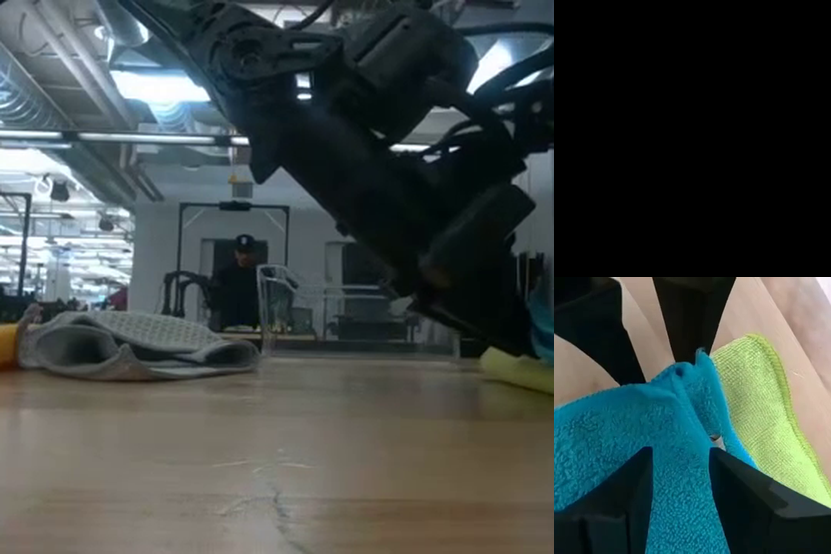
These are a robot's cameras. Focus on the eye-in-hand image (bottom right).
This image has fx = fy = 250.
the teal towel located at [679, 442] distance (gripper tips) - 2 cm
